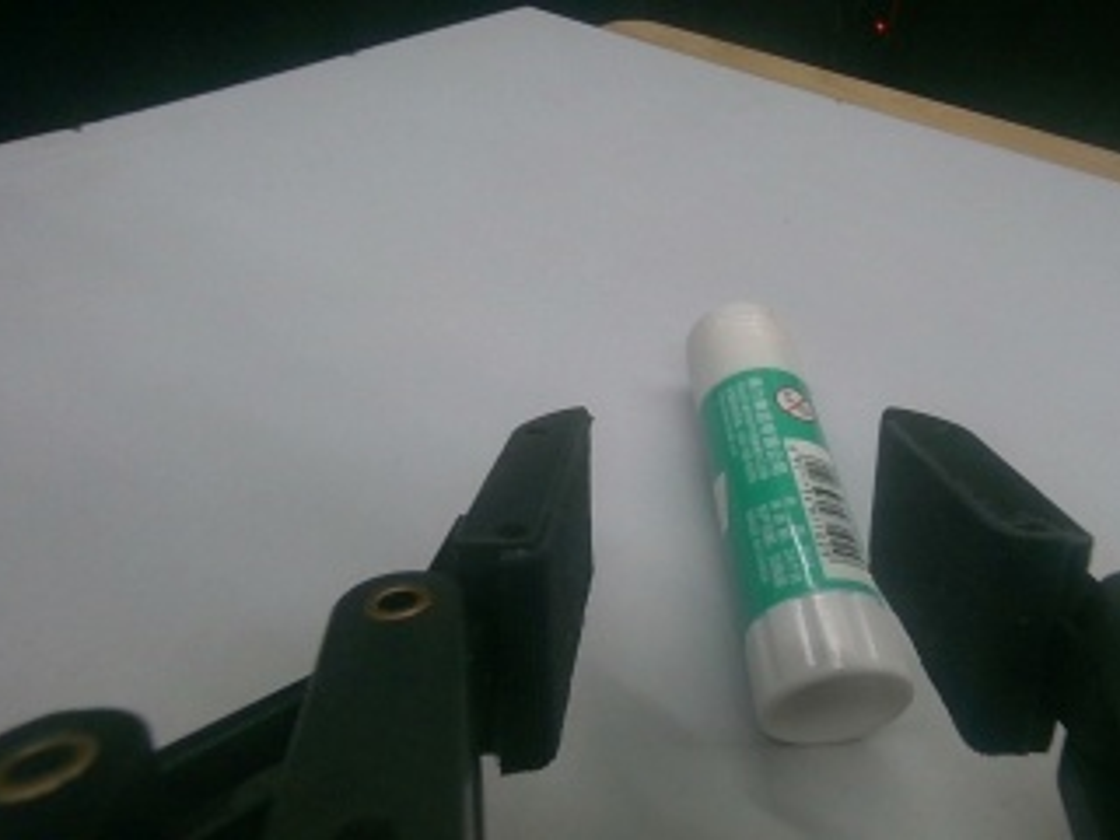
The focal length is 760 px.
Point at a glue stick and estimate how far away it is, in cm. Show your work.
Pixel: (785, 526)
Opposite edges: (722, 535), (850, 511)
Size in the image = √((850 - 722)² + (535 - 511)²) = 130 px
Real size ≈ 2.3 cm
Depth = focal length · real size / size in the image = 760 · 2.3 / 130 = 13.4 cm
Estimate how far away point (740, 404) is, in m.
0.157
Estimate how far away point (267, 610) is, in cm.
13.9
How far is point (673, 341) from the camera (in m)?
0.211
